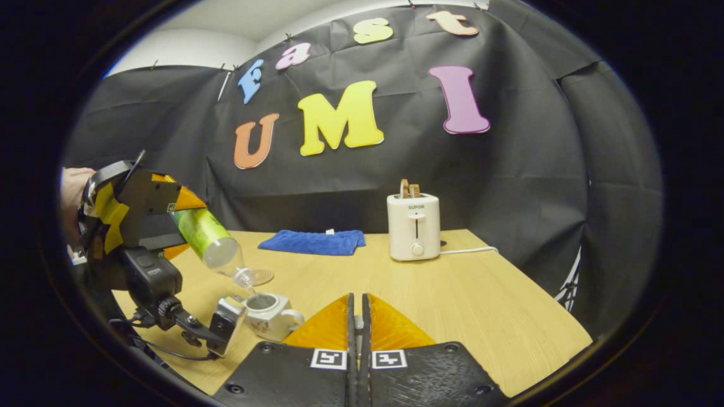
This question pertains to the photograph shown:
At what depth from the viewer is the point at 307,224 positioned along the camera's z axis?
0.78 metres

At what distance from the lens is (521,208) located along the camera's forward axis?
501 millimetres

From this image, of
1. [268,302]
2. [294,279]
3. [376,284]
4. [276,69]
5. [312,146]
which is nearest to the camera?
[268,302]

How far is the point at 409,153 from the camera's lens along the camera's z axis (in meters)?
0.62

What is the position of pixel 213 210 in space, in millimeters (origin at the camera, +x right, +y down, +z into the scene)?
(-931, 42, 1002)

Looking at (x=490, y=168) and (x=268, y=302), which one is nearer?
(x=268, y=302)

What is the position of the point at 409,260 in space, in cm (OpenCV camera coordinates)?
(11.3, 15.4, 44.9)

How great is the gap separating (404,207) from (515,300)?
312 millimetres

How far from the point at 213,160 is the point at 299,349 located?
1.30m

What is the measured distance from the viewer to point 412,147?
0.61 metres

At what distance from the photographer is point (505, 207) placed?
1.747 feet

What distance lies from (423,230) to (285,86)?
3.219 ft

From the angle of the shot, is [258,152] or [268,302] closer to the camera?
[268,302]

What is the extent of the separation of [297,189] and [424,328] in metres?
0.71

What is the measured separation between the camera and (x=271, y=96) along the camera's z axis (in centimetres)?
83.0

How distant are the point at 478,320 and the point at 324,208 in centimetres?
64.8

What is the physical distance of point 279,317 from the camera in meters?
0.18

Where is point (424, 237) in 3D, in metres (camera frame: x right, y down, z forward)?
(0.138, 0.085, 0.424)

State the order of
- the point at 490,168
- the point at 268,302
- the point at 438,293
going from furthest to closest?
the point at 490,168
the point at 438,293
the point at 268,302

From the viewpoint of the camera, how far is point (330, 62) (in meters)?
0.70

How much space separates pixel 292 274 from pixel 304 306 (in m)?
0.14

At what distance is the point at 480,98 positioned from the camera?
0.48 meters

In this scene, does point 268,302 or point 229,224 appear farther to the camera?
point 229,224
